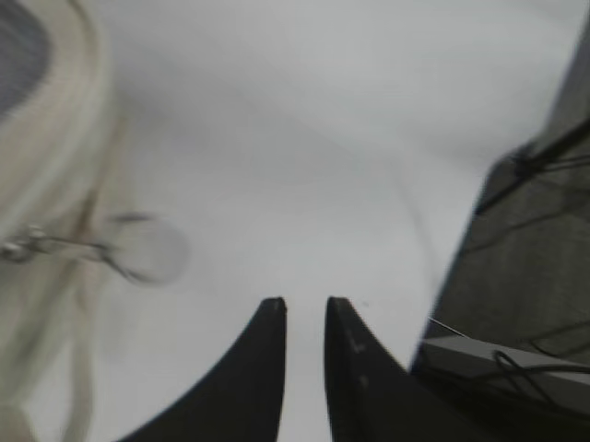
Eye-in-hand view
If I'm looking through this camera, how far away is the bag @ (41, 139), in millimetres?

I'd say 228 millimetres.

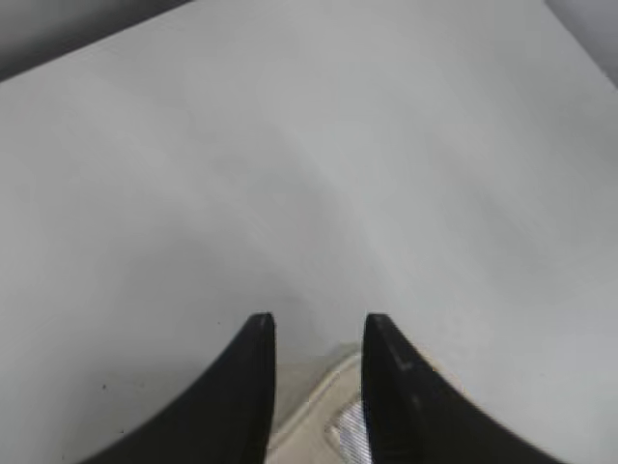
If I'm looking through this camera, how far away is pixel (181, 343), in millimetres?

I'd say 302 millimetres.

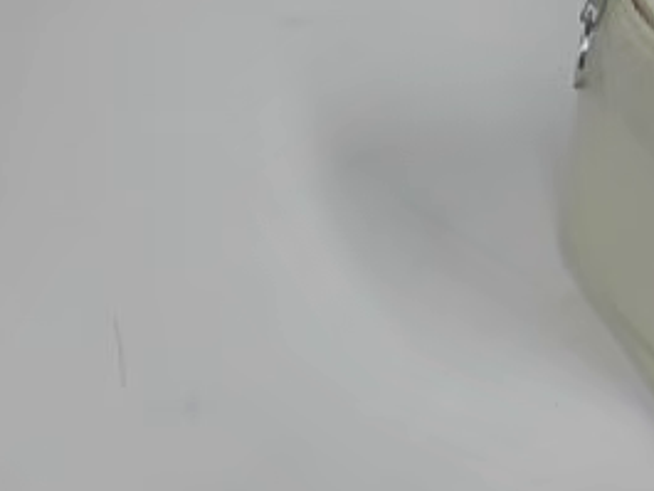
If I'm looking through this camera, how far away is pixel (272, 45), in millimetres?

I'd say 605 millimetres.

